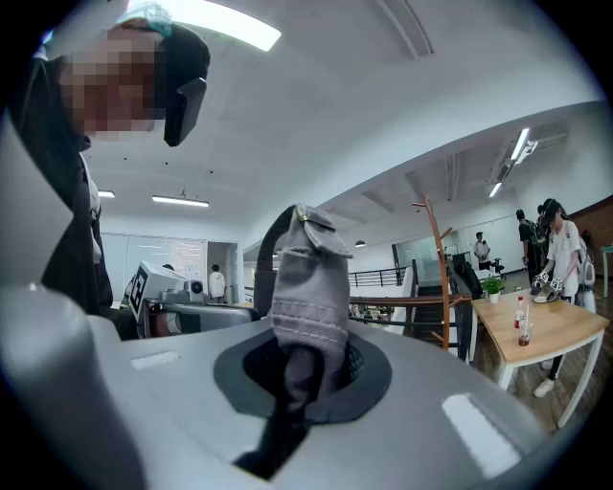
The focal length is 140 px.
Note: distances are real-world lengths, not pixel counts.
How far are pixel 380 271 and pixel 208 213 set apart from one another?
8.351 m

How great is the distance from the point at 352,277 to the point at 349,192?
7.845 metres

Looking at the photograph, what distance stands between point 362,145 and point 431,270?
793.4 cm

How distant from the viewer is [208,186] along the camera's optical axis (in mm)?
3480

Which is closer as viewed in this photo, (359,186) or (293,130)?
(359,186)

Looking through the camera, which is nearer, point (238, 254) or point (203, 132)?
point (203, 132)

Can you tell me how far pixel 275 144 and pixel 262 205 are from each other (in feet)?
5.005

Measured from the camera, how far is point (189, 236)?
3544 mm

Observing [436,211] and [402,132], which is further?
[436,211]

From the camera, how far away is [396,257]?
7.141m

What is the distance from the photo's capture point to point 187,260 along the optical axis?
3413mm

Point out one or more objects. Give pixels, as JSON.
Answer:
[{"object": "person", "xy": [560, 250]}, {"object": "wooden coat rack", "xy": [443, 278]}]

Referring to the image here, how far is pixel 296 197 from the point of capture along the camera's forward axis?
7.850 ft

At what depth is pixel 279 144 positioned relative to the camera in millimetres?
2588

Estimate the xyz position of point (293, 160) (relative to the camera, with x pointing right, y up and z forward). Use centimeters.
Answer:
(-26.5, 163.8, 258.7)

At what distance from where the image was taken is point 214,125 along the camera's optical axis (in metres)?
1.913

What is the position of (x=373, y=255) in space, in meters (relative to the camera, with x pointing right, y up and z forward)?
(3.823, -0.645, 7.939)

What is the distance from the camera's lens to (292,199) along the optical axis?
8.171ft
